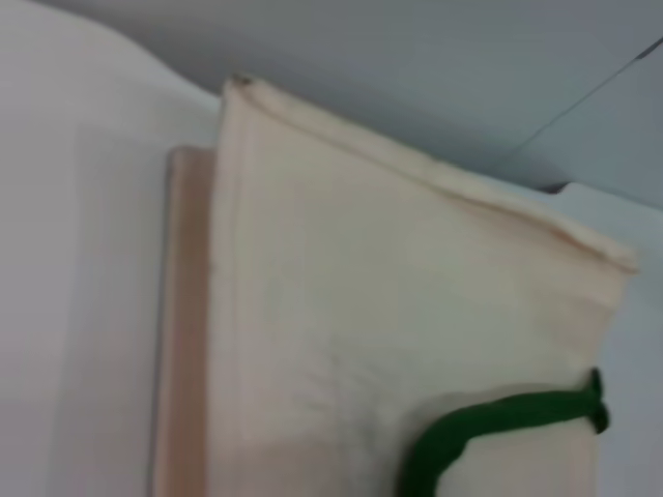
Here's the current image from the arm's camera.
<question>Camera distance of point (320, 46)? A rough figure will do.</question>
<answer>0.35 m</answer>
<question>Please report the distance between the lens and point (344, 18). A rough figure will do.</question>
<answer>0.34 m</answer>
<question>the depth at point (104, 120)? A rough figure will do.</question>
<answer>0.30 m</answer>
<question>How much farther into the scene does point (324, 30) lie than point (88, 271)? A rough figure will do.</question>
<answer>0.08 m</answer>
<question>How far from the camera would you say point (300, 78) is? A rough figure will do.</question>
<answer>0.37 m</answer>
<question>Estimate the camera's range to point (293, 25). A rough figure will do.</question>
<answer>0.34 m</answer>
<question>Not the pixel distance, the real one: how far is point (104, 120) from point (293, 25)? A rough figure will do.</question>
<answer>0.11 m</answer>
